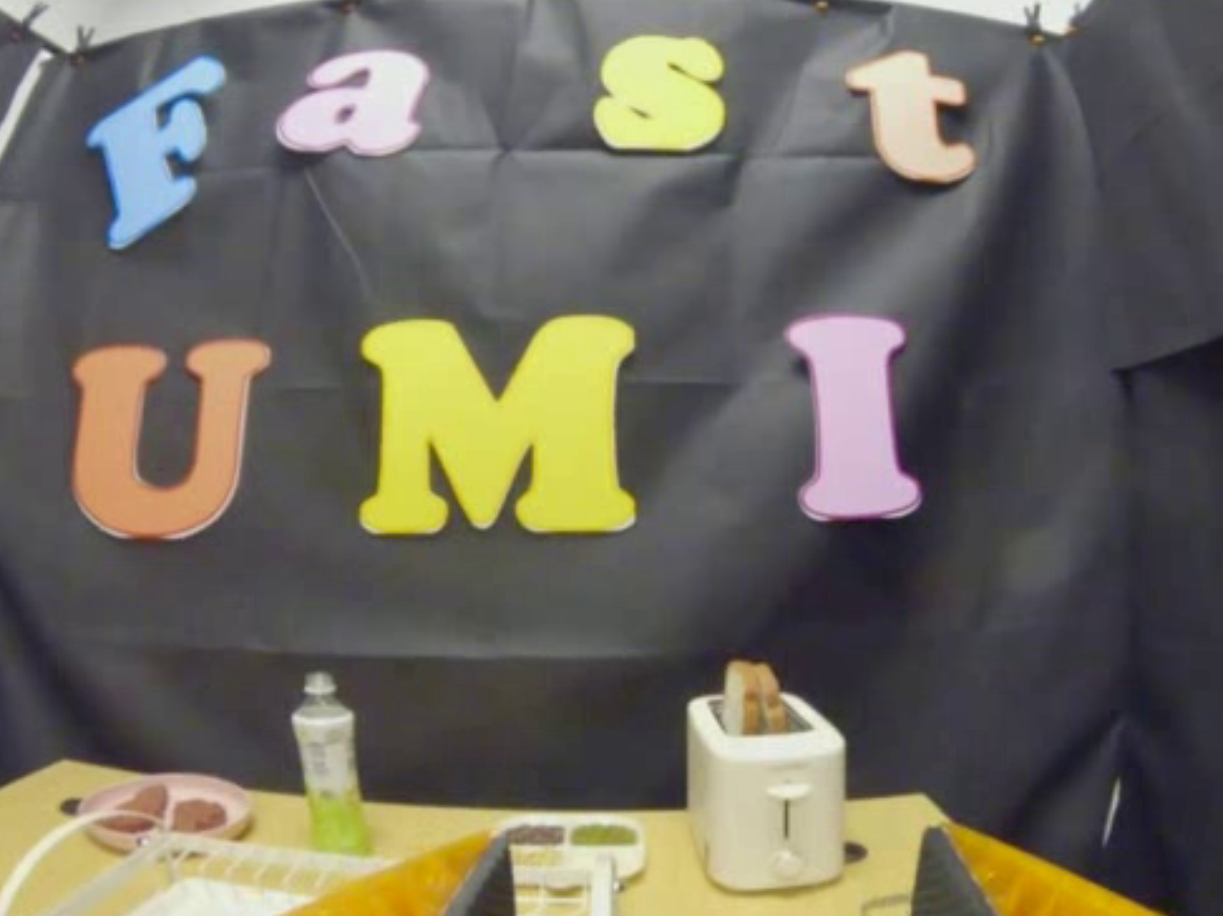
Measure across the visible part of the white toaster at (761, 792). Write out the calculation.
Real size ~ 13.3 cm
Opposite edges: (690, 792), (841, 792)
Size in pixels = 841 - 690 = 151 px
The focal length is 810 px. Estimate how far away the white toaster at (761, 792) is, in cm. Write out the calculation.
Depth = focal length * real size / size in pixels = 810 * 13.3 / 151 = 71.3 cm
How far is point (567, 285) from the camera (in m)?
1.010
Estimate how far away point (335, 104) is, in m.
0.937
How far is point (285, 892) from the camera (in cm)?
56.4
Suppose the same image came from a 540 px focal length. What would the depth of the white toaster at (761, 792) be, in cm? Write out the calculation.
Depth = focal length * real size / size in pixels = 540 * 13.3 / 151 = 47.6 cm
